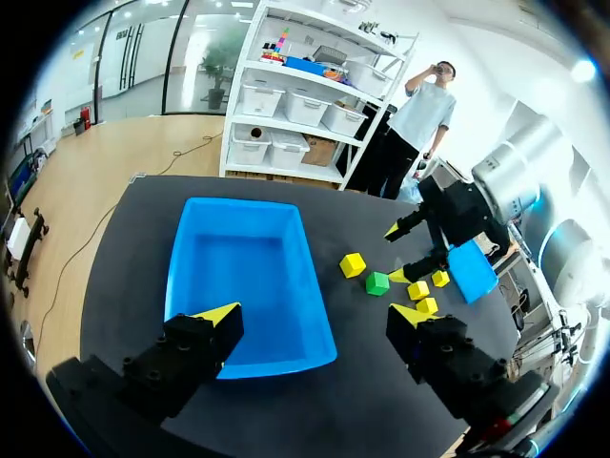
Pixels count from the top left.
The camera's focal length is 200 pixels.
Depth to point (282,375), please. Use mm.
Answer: I'd say 200 mm.
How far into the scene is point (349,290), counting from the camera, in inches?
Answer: Close to 12.8 in.
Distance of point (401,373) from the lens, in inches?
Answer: 9.6 in, roughly.
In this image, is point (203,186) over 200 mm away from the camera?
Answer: yes
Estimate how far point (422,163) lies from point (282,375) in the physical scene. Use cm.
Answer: The distance is about 256.6 cm.
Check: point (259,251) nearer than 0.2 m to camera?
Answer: no
